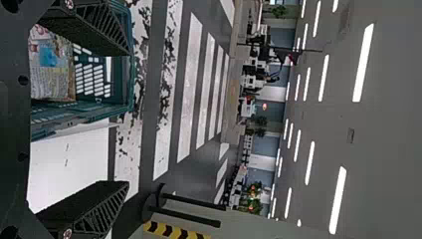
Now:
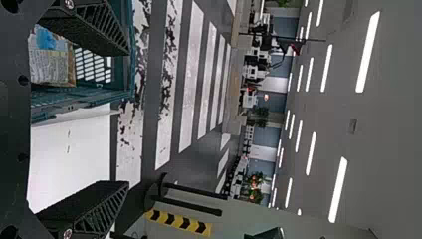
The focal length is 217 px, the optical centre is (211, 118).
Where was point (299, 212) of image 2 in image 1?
[298, 223]
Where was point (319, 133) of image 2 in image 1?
[318, 142]
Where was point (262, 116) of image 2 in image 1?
[260, 125]
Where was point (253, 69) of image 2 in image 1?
[251, 78]
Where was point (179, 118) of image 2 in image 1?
[178, 127]
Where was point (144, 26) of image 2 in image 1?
[144, 38]
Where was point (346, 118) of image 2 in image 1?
[344, 127]
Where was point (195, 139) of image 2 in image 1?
[194, 149]
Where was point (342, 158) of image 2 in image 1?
[341, 168]
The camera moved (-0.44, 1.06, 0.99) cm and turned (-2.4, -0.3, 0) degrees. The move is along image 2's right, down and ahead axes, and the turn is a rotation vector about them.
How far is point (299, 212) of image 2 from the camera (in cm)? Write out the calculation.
In image 1: (298, 223)
Lens distortion: small
Without the rotation = (298, 223) rotated by (2.4, 0.3, 0) degrees = (298, 212)
Disparity in x = 298 - 299 = -1 px, too small to triangulate
Depth by eye ≈ 634.7 cm
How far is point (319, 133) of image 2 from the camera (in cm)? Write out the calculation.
In image 1: (318, 142)
Lens distortion: small
Without the rotation = (318, 142) rotated by (2.4, 0.3, 0) degrees = (319, 133)
Disparity in x = 319 - 319 = 0 px, too small to triangulate
Depth by eye ≈ 550.3 cm
